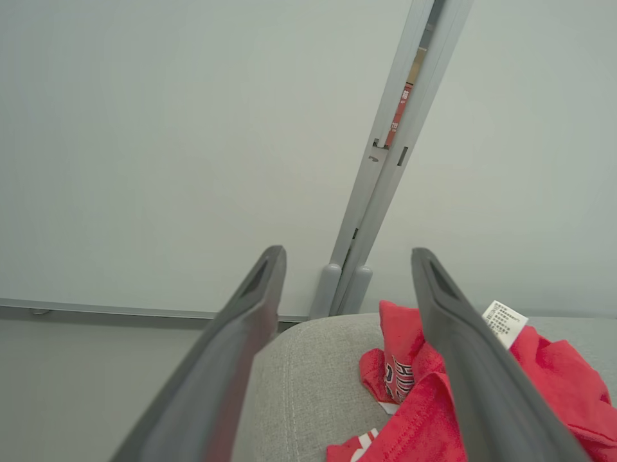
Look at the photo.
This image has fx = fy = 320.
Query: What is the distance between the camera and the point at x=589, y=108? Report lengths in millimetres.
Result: roughly 514 millimetres
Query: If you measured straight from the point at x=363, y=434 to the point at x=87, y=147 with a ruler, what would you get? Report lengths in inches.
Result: roughly 20 inches
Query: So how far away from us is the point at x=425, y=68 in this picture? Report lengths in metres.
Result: roughly 0.47 metres
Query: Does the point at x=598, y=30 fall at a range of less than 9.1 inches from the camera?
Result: no
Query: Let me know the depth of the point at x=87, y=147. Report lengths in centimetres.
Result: roughly 48 centimetres
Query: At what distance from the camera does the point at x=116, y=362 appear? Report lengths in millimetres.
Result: roughly 626 millimetres
